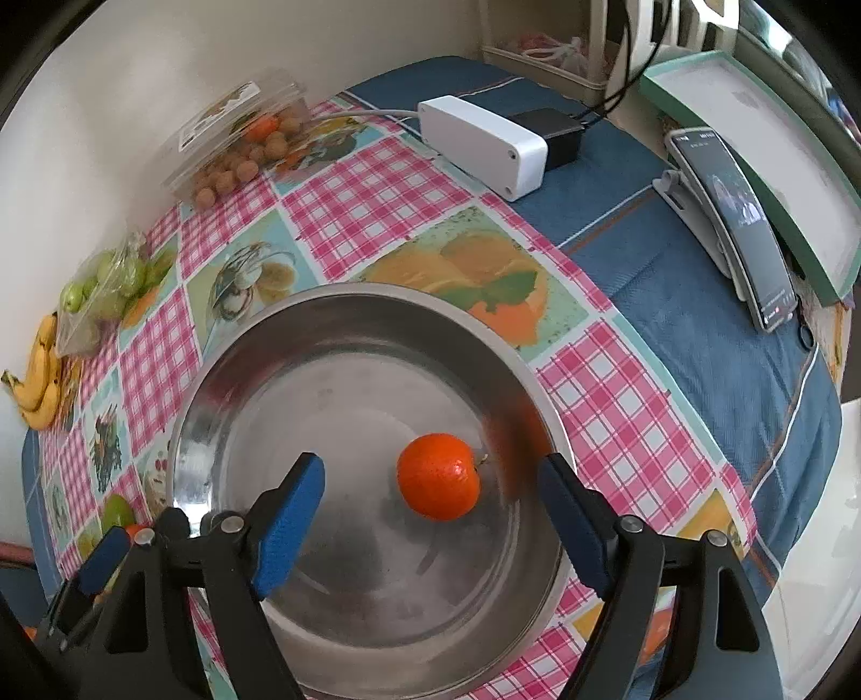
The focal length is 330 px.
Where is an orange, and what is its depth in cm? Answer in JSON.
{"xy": [437, 477], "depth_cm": 13.0}
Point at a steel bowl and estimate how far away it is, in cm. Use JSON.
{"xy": [393, 601], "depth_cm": 14.6}
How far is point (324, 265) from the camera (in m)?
0.219
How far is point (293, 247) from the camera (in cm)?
23.0
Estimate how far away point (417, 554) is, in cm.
15.4
